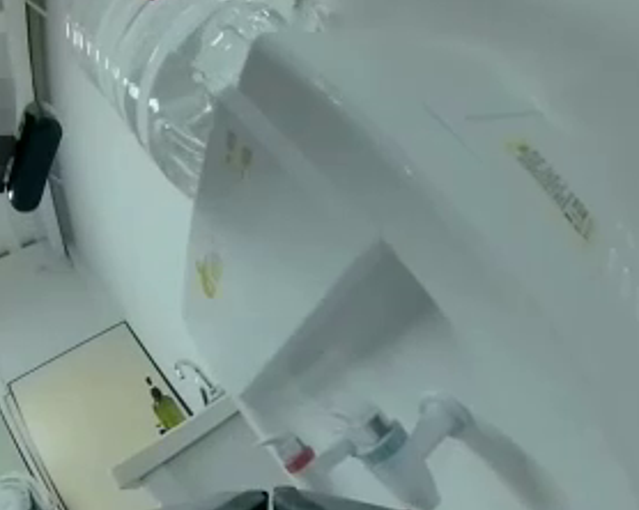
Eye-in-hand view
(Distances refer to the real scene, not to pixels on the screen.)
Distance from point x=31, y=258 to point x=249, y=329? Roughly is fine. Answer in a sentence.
Point x=31, y=258 lies at a distance from point x=249, y=329 of about 304 centimeters.

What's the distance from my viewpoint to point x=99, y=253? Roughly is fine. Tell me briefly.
Point x=99, y=253 lies at roughly 193 centimeters from the camera.

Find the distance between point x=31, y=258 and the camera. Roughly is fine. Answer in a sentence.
Seen from the camera, point x=31, y=258 lies at a depth of 226 centimeters.

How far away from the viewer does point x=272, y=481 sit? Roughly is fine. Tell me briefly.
From the lens, point x=272, y=481 is about 67 centimeters away.

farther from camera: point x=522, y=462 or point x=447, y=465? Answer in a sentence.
Comparing how far point x=522, y=462 and point x=447, y=465 are from the camera, the farther is point x=447, y=465.

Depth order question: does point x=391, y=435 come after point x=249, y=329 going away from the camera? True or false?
false

